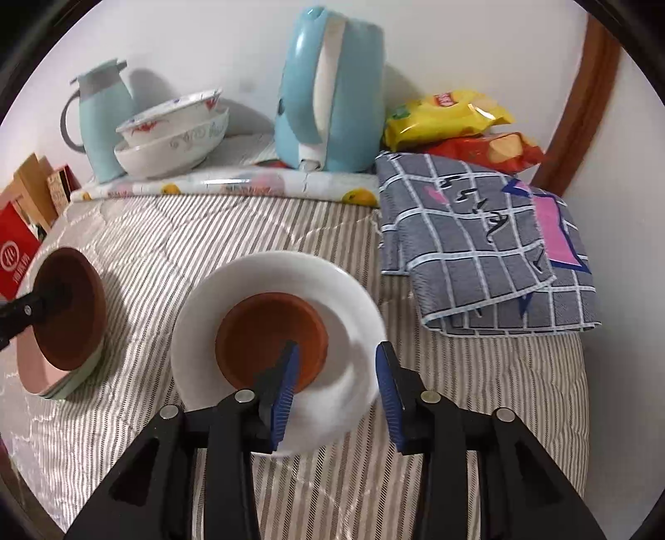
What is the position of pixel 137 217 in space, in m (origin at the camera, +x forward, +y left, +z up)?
(0.263, 0.274, 0.091)

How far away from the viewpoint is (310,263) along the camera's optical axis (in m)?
0.162

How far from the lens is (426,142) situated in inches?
11.48

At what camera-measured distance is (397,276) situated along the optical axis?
0.762 feet

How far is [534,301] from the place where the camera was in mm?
205

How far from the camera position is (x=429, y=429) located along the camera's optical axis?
0.062 m

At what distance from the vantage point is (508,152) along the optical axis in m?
0.209

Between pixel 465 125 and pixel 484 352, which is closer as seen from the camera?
pixel 484 352

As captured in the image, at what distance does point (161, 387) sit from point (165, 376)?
1.1cm

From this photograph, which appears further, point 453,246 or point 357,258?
point 357,258

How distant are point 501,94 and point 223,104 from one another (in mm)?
488

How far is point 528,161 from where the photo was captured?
0.711ft

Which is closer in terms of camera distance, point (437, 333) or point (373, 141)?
point (437, 333)

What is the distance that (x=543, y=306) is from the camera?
20.2 cm

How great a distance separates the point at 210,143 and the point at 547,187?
612 mm

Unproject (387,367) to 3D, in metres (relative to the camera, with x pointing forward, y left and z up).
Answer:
(0.094, -0.019, -0.032)

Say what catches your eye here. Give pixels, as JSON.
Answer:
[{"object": "red box", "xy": [15, 253]}]

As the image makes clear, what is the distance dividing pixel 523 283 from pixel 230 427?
253 millimetres
